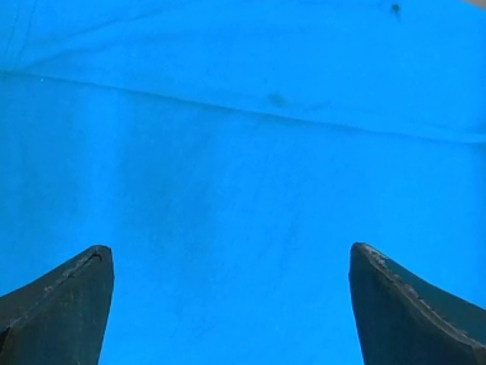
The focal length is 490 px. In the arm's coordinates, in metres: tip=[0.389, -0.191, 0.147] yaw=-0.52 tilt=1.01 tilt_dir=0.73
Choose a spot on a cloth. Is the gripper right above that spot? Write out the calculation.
Cloth: pixel (198, 92)
Where the gripper would land: (126, 244)
Error right in the image ≈ 0.039 m
Error up in the image ≈ 0.086 m
Image right, in the arm's axes = (cos(yaw), sin(yaw)) = (cos(-0.52), sin(-0.52)) = (0.868, -0.497)
Image up, in the arm's axes = (-sin(yaw), cos(yaw)) = (0.497, 0.868)
Move = error right × image right + error up × image up = 0.039 × (0.868, -0.497) + 0.086 × (0.497, 0.868) = (0.077, 0.055) m
New position = tip + move = (0.389, -0.191) + (0.077, 0.055) = (0.466, -0.136) m
Length of the move = √(0.077² + 0.055²) = 0.095 m
Lined up (within 0.02 m)? 0.095 ≥ 0.02, so no
